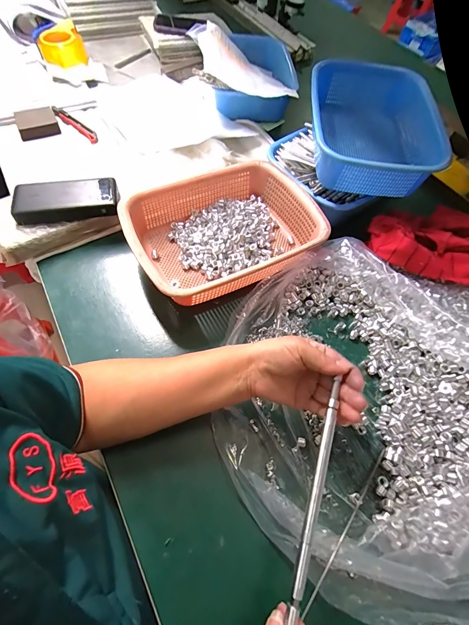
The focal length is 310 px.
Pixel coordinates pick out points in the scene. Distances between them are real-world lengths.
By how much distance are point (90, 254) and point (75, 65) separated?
0.58 m

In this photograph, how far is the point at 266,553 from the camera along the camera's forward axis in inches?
13.21

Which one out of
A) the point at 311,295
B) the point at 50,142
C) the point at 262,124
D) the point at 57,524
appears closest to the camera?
the point at 57,524

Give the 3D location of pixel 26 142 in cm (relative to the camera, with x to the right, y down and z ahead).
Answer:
(-42.3, -34.7, 63.0)

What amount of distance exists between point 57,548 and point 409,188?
1.957ft

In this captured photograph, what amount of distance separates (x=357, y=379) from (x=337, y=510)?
6.25 inches

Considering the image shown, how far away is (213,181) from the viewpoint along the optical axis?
1.759ft

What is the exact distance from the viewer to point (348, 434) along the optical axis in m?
0.41

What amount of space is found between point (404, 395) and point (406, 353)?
0.06 m

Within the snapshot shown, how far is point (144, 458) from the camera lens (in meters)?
0.37

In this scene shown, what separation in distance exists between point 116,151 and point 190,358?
0.66 metres

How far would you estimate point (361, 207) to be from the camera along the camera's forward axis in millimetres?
604

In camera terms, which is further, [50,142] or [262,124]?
[262,124]

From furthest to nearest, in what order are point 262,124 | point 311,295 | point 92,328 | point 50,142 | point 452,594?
point 262,124 → point 50,142 → point 311,295 → point 92,328 → point 452,594

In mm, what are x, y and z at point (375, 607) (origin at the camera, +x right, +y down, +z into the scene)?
(138, 290, 305)

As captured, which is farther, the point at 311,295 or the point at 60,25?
the point at 60,25

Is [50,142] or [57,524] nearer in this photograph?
[57,524]

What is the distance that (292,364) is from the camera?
13.36 inches

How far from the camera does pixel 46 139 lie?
0.64m

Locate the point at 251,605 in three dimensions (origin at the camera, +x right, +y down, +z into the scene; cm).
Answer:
(1.7, 29.0, 30.7)

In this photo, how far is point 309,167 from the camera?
1.793 ft

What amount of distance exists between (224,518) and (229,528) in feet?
0.03

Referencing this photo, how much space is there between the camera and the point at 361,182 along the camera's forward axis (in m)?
0.49
